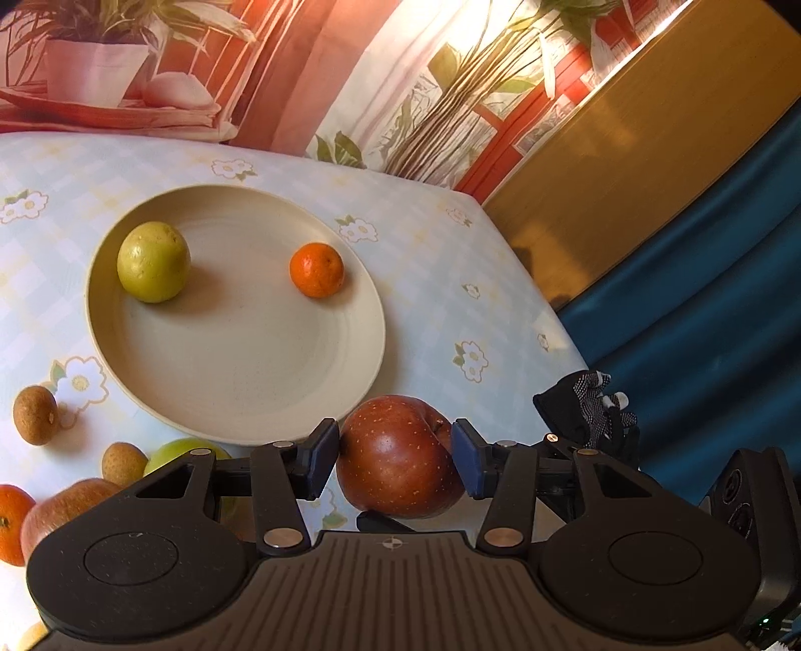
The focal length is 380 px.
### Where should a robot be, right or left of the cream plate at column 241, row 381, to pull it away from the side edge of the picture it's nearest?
Right.

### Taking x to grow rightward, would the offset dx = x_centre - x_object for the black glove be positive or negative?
Negative.

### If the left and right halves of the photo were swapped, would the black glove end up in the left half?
Yes.

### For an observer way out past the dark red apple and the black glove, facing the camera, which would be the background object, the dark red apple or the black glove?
The dark red apple.

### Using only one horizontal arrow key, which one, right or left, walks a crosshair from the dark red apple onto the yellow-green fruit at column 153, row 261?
Left.

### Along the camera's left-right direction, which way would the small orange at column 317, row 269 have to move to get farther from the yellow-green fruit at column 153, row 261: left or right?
Right.

